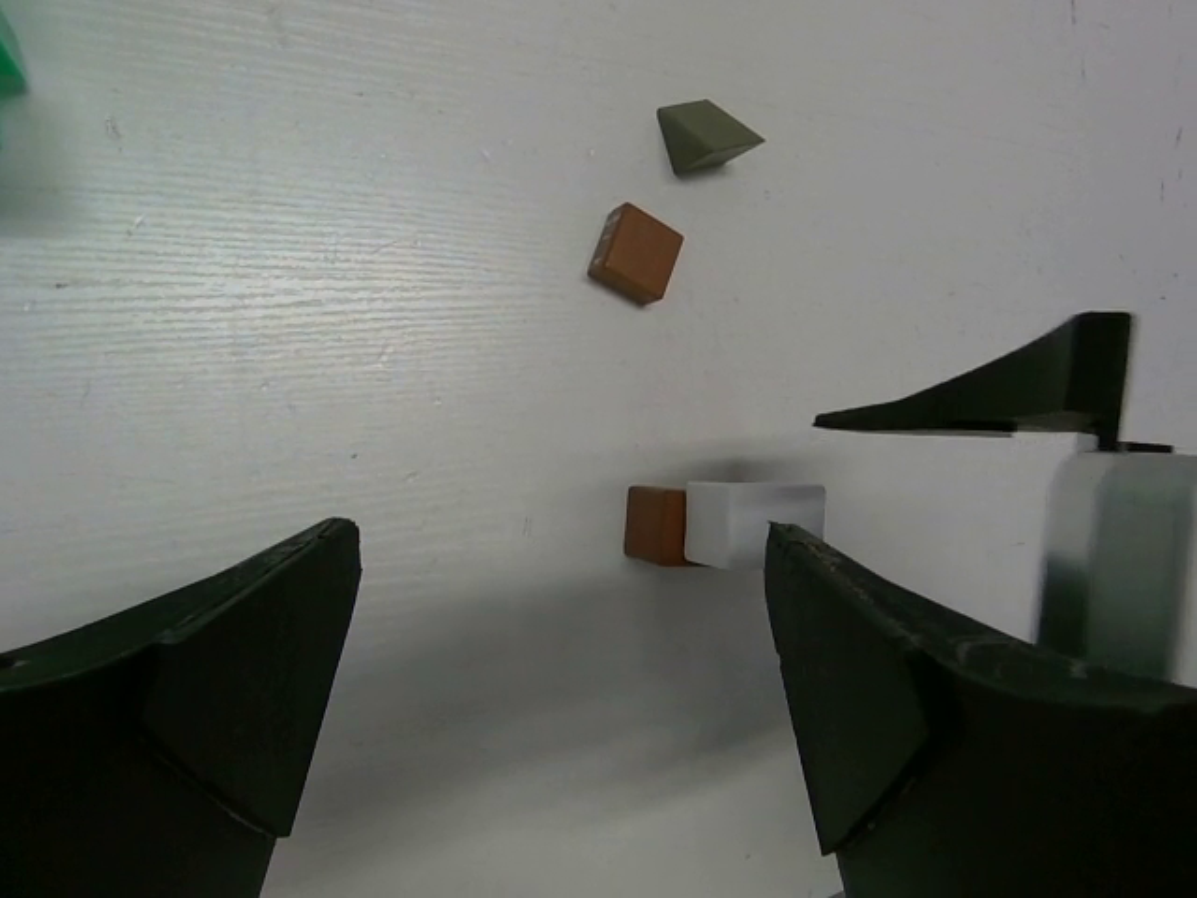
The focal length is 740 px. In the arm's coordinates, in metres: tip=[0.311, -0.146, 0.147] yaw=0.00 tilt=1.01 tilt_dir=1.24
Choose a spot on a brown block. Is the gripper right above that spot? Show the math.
Brown block: pixel (638, 251)
Where the gripper would land: (403, 515)
Error right in the picture ≈ 0.086 m
Error up in the picture ≈ 0.105 m
Picture right, in the arm's axes = (cos(yaw), sin(yaw)) = (cos(0.00), sin(0.00)) = (1.000, 0.000)
Picture up, in the arm's axes = (-sin(yaw), cos(yaw)) = (0.000, 1.000)
Move = error right · picture right + error up · picture up = 0.086 · (1.000, 0.000) + 0.105 · (0.000, 1.000) = (0.086, 0.105) m
Target = tip + move = (0.311, -0.146) + (0.086, 0.105) = (0.397, -0.041) m
Length of the move = √(0.086² + 0.105²) = 0.136 m
Lined up (within 0.02 m)? 0.136 ≥ 0.02, so no
